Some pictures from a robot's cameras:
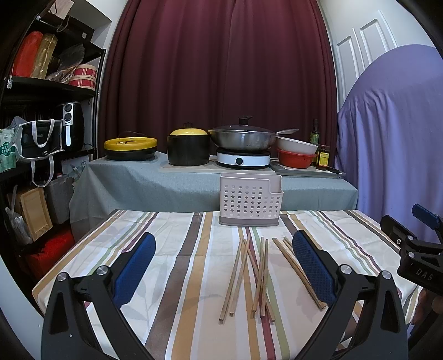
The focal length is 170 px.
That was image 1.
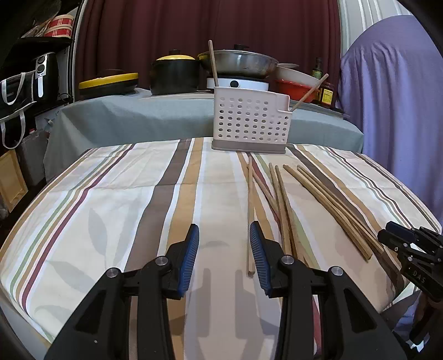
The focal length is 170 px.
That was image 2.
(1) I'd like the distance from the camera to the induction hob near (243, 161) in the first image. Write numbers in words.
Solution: Sixty-eight centimetres.
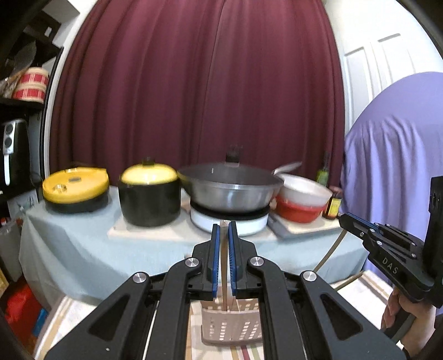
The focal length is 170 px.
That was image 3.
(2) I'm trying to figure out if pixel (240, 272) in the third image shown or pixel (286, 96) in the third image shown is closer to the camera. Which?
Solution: Pixel (240, 272) in the third image shown.
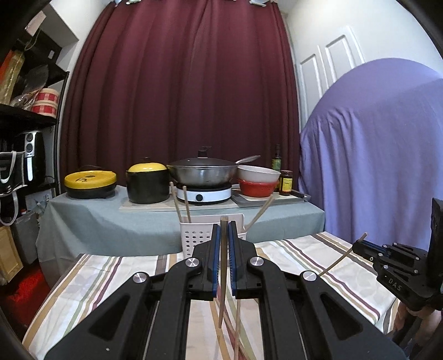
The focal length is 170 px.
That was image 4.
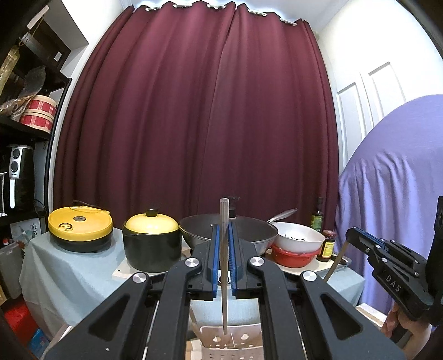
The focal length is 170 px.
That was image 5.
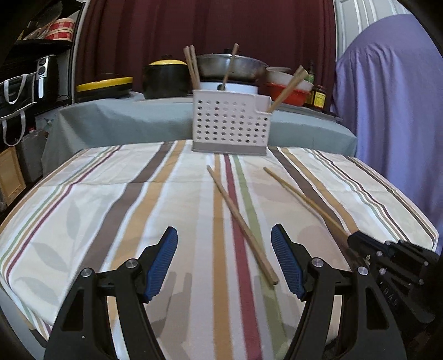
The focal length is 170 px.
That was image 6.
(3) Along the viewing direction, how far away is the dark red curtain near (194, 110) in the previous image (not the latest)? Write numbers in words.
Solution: Eighty-eight centimetres.
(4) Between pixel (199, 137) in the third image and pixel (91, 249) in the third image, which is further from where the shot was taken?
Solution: Pixel (199, 137) in the third image.
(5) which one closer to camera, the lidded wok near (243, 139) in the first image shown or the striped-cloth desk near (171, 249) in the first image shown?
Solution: The striped-cloth desk.
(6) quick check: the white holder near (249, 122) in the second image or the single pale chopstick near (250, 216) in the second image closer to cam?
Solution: The single pale chopstick.
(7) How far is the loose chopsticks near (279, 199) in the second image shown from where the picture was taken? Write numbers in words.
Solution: Twenty-three centimetres.
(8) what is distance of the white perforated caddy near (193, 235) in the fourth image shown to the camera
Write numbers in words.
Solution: Forty-four centimetres.
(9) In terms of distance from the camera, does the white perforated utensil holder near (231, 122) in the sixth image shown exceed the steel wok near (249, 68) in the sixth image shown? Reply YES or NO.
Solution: NO.
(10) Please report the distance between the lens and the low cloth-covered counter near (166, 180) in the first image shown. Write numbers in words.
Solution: Sixty-five centimetres.
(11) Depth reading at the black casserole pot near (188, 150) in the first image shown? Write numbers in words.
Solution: Seventy-four centimetres.
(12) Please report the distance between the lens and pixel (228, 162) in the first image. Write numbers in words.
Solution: Seventy-two centimetres.
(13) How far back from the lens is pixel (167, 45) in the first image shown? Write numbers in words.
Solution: Eighty-seven centimetres.
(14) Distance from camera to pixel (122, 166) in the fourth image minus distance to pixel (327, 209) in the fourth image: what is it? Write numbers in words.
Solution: Twenty-two centimetres.
